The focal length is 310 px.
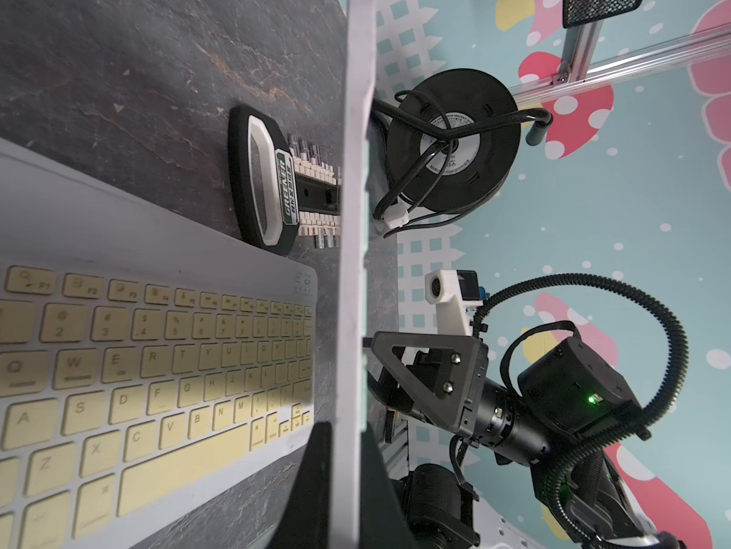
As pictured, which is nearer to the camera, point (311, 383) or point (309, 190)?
point (311, 383)

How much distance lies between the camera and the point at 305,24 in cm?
40.4

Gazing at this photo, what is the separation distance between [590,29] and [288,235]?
0.737 meters

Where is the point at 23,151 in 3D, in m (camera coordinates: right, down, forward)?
(-0.133, -0.044, 0.107)

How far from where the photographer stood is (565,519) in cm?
28.8

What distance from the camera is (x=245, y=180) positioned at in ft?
0.840

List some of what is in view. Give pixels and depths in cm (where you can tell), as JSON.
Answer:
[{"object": "yellow keypad", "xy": [110, 361], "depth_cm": 12.9}, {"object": "white strip", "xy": [352, 237]}]

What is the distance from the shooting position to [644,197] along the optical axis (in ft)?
2.219

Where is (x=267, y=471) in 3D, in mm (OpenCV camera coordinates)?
(-90, 167, 276)

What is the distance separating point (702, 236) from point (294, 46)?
0.792m

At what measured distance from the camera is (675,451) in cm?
59.0

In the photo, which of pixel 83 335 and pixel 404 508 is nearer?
pixel 83 335

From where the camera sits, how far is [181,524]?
7.65 inches

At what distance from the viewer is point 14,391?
99mm

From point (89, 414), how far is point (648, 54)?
1055mm

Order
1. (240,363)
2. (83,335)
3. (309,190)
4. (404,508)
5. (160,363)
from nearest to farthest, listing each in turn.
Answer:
(83,335) → (160,363) → (240,363) → (309,190) → (404,508)

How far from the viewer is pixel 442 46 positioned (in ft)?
2.216

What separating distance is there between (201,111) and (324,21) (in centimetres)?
34.7
